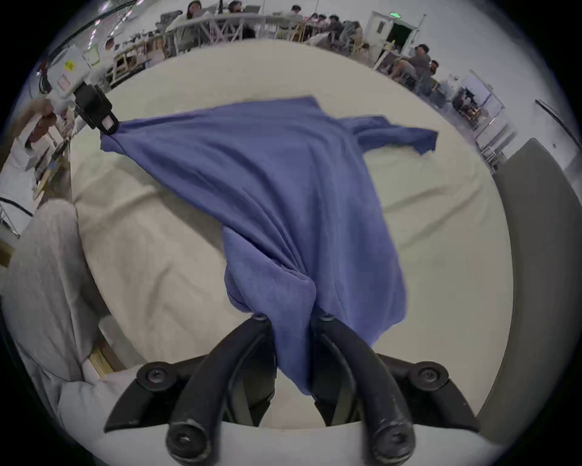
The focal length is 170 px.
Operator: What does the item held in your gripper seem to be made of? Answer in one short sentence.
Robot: It seems to be made of soft fabric.
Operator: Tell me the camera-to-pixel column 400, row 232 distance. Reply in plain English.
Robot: Estimated at 196 millimetres.
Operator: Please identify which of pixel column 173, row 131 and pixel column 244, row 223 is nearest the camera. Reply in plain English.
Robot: Should be pixel column 244, row 223.
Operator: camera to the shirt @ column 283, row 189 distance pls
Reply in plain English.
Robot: Approximately 133 millimetres.
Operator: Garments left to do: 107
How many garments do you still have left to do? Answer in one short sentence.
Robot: I have 107 garments left to do.
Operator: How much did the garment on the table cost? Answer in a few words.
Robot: Can't tell from the photo.
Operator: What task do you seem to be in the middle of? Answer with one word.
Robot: Folding
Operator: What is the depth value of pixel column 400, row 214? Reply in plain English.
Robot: 206 millimetres, roughly.
